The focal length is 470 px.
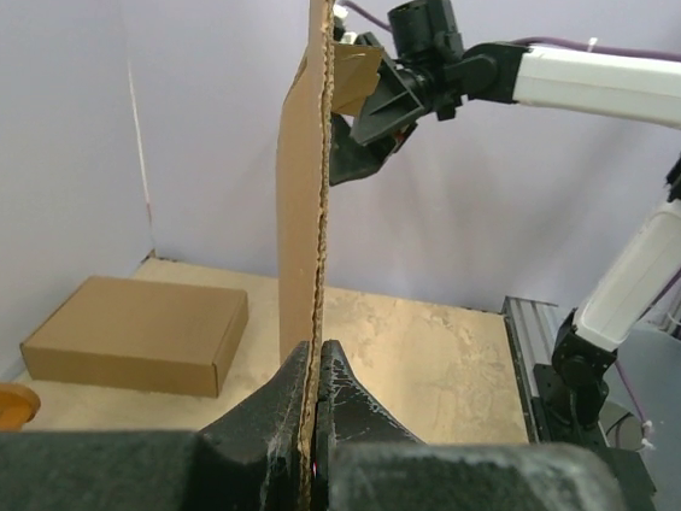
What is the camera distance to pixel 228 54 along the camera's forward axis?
31.66 inches

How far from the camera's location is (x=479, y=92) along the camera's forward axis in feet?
1.650

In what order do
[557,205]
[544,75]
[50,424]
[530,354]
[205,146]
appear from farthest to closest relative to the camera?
[205,146] → [557,205] → [530,354] → [50,424] → [544,75]

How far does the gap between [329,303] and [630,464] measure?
515 millimetres

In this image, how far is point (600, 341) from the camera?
55.4 centimetres

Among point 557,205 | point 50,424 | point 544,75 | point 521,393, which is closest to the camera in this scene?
point 544,75

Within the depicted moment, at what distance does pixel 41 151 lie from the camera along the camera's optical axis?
67.0 cm

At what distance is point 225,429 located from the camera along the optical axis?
0.253 ft

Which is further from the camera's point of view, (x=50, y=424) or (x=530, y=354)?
(x=530, y=354)

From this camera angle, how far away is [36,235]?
0.675 meters

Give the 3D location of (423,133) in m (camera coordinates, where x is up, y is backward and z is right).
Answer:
(0.207, -0.803, 0.141)

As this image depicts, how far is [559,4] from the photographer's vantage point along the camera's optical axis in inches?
27.16

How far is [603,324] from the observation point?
549mm

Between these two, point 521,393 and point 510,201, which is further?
point 510,201

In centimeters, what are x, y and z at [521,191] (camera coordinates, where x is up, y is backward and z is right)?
(11.3, -82.2, 31.7)

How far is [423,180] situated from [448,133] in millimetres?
91

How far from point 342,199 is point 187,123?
0.319m

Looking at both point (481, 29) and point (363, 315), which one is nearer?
point (481, 29)

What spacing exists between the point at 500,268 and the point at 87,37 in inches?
31.51

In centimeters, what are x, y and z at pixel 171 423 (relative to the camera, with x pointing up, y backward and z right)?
(-21.5, -59.2, -21.6)

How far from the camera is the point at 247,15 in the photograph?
77.2 cm

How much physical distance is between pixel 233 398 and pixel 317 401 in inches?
23.20

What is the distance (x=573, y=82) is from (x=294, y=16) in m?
0.473
